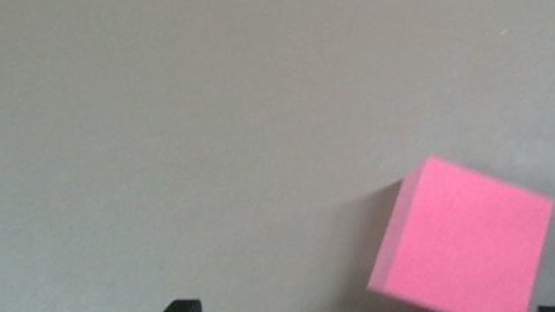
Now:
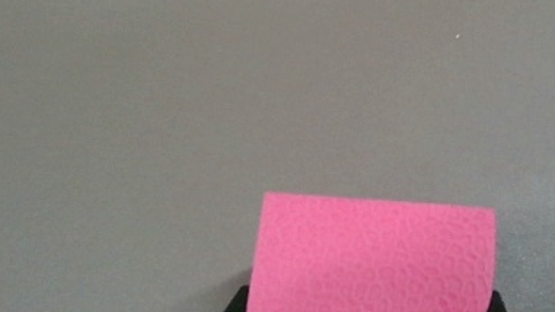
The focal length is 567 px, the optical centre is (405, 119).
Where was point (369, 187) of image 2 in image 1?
[433, 140]
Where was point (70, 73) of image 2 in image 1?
[231, 34]
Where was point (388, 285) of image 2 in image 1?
[456, 213]
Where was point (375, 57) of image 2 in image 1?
[445, 45]
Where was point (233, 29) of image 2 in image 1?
[345, 11]
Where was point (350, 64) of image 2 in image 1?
[427, 49]
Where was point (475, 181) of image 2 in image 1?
[505, 144]
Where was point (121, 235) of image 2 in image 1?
[271, 154]
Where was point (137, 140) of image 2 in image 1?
[279, 89]
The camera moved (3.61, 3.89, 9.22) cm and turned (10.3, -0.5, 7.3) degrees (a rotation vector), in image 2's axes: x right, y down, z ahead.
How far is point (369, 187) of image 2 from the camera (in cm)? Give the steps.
Match in image 1: (433, 140)
Lens distortion: small
Corrected for the turn = (433, 140) rotated by (-10.3, 0.5, -7.3) degrees = (448, 239)
Disparity in x = 448 - 369 = 79 px
Pixels from centre = 448 - 405 = 43 px
Depth = (focal length * move right - pixels from centre * move ahead) / disparity = (567 * 3.61 - 43 * 9.22) / 79 = (2046.87 - 396.46) / 79 = 1650.41 / 79 = 20.9 cm
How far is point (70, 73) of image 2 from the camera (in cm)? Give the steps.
Match in image 1: (231, 34)
Lens distortion: small
Corrected for the turn = (231, 34) rotated by (-10.3, 0.5, -7.3) degrees = (235, 159)
Disparity in x = 235 - 70 = 165 px
Pixels from centre = 235 - 405 = -170 px
Depth = (focal length * move right - pixels from centre * move ahead) / disparity = (567 * 3.61 - (-170) * 9.22) / 165 = (2046.87 - (-1567.4)) / 165 = 3614.27 / 165 = 21.9 cm
